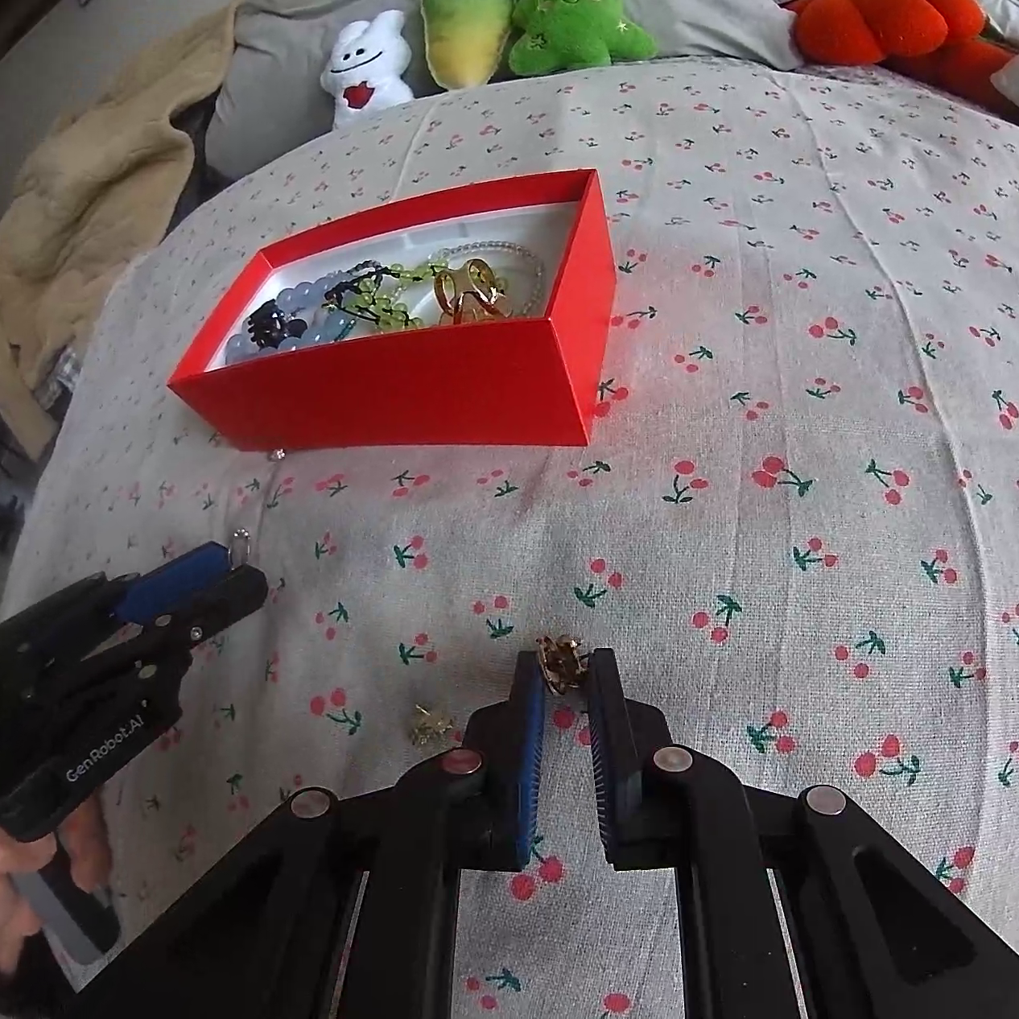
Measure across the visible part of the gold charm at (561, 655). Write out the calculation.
Real size ≈ 1.4 cm
Edges: (560, 636), (565, 691)
Size in the image = √((565 − 560)² + (691 − 636)²) = 55 px
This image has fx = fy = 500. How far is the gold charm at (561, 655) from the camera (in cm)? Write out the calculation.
Distance = focal length × real size ÷ size in the image = 500 × 1.4 ÷ 55 = 12.7 cm
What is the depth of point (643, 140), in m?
0.241
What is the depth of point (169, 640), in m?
0.119
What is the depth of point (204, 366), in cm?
17.2
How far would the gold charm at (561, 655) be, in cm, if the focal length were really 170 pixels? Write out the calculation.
Distance = focal length × real size ÷ size in the image = 170 × 1.4 ÷ 55 = 4.3 cm
